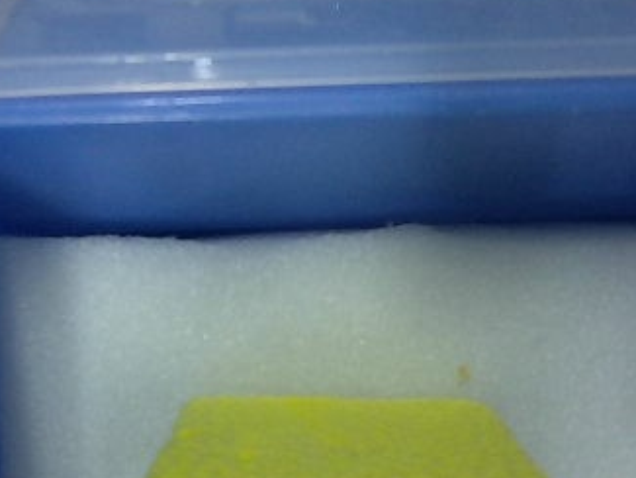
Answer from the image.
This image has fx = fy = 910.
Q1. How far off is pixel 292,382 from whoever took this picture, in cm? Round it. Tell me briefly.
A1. It's about 19 centimetres away.

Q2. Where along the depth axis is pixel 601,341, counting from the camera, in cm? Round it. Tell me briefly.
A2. I'd estimate 19 centimetres.

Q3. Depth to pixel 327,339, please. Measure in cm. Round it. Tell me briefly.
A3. 19 centimetres, roughly.

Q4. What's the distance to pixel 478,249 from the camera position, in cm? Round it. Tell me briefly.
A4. About 19 centimetres from the camera.

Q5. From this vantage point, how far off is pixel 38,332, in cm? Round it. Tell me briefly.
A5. Depth: 19 centimetres.

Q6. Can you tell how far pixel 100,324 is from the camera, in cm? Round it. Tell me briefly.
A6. Maybe 19 centimetres.

